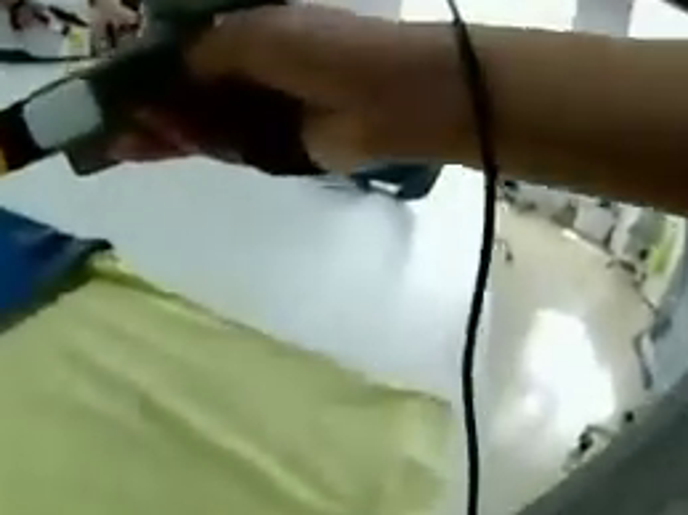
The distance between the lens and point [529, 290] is 334.0 cm.
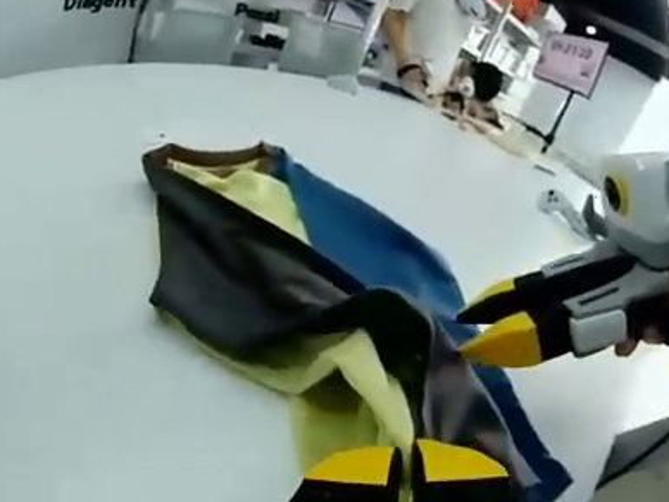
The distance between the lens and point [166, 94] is 60.0 cm.
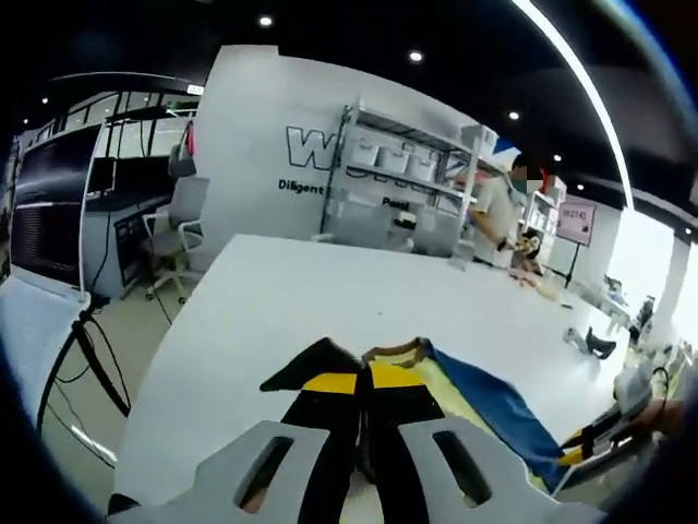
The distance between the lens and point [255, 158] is 223.3 cm.
